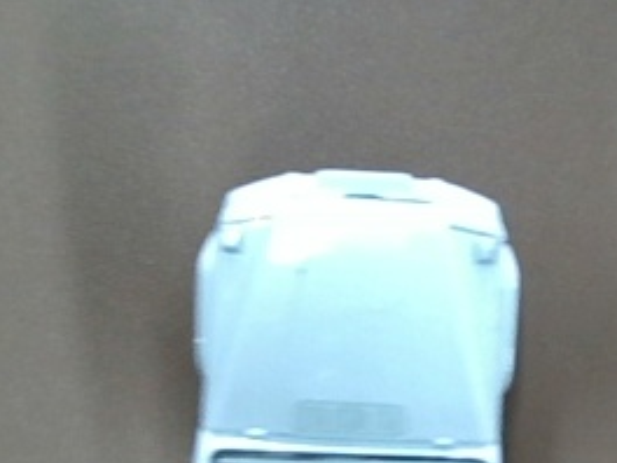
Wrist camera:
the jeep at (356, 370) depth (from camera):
5.2 in
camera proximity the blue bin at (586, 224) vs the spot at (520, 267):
no blue bin visible
